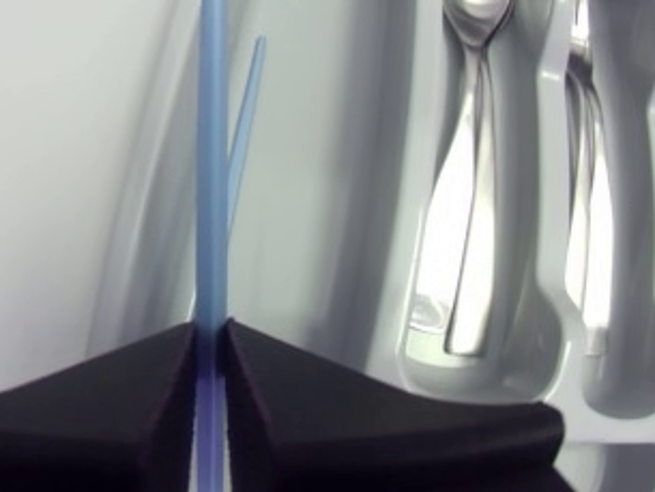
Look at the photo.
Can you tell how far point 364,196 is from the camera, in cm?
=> About 20 cm
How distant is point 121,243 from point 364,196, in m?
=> About 0.10 m
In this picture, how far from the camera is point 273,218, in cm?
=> About 19 cm
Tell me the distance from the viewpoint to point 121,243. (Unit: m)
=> About 0.14 m
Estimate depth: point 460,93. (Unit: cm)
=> About 20 cm
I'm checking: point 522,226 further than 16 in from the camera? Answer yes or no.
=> No
